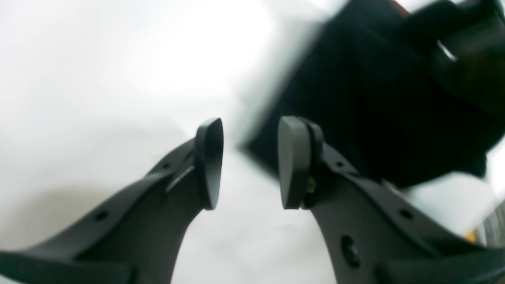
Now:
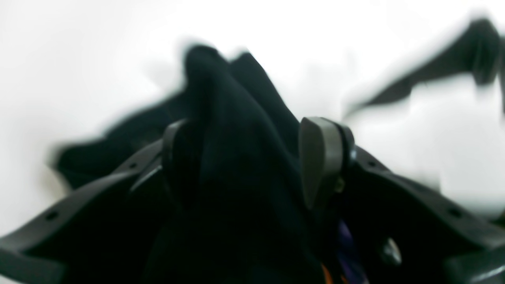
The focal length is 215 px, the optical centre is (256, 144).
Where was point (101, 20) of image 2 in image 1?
out of view
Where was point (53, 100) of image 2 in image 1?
[40, 37]
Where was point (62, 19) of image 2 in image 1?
out of view
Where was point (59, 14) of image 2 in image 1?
out of view
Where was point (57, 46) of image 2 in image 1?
out of view
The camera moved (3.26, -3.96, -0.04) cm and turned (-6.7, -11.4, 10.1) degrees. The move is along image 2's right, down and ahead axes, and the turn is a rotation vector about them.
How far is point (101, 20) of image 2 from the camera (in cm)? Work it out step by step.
In image 1: out of view, so can't triangulate
Estimated depth: about 19.8 cm
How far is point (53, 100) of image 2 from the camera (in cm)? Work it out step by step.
In image 1: (40, 37)
Lens distortion: too large to triangulate
Estimated depth: about 19.5 cm
